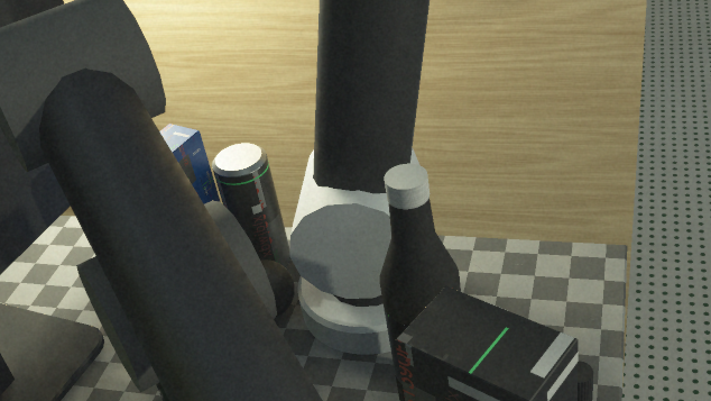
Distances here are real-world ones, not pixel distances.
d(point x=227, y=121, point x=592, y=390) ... 76 cm.
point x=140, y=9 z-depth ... 123 cm.
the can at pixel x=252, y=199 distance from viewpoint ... 84 cm.
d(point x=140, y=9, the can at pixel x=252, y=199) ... 51 cm.
